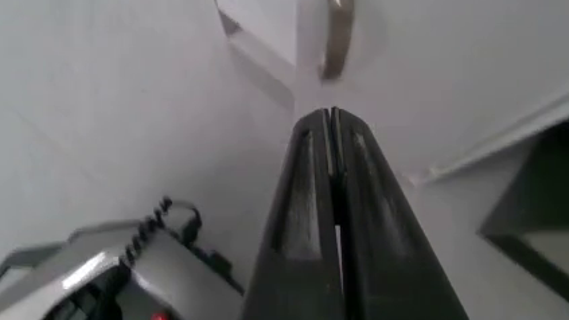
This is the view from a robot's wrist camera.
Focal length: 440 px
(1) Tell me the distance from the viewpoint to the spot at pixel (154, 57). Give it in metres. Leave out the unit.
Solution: 0.984
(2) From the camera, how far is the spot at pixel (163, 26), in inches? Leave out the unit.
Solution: 39.2
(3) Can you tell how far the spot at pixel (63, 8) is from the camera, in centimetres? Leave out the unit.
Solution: 102.3
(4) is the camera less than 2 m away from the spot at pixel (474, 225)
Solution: yes
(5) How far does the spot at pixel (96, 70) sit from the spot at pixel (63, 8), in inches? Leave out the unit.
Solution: 7.1
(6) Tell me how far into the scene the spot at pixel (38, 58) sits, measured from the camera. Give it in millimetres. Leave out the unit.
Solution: 1013
